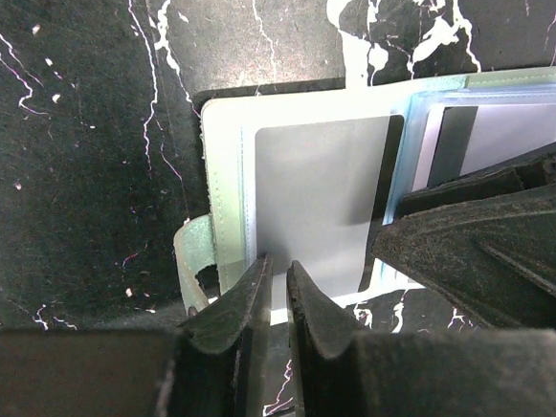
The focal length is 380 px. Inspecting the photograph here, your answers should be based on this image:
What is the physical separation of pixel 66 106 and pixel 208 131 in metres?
0.04

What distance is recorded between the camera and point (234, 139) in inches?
4.76

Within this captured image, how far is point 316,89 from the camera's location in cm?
12.7

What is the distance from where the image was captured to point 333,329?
0.256ft

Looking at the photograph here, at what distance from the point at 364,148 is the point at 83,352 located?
0.397 ft

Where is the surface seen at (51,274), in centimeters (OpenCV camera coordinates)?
(-7.7, 2.2, 12.7)

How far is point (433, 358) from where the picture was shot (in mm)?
32

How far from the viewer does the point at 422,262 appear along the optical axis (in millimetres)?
125

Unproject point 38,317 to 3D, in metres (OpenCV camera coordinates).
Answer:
(-0.086, 0.039, 0.133)

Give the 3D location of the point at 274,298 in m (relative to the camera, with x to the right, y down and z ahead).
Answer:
(-0.002, 0.039, 0.162)

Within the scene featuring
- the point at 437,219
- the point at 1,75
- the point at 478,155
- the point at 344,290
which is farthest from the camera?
the point at 344,290

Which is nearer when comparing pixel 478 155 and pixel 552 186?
pixel 552 186

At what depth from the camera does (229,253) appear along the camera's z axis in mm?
140

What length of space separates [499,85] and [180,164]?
12.3cm

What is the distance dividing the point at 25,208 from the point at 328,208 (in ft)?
0.33

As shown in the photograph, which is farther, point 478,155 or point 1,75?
point 478,155

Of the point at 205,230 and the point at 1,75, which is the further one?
the point at 205,230

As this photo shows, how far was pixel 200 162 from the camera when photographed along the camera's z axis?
0.12 meters

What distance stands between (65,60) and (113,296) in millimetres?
82

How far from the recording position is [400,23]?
125 millimetres

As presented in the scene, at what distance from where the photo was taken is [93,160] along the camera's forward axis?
11.4 centimetres

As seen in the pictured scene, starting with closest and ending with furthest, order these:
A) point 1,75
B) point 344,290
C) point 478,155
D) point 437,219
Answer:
point 1,75
point 437,219
point 478,155
point 344,290

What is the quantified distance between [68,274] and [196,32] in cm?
9.0
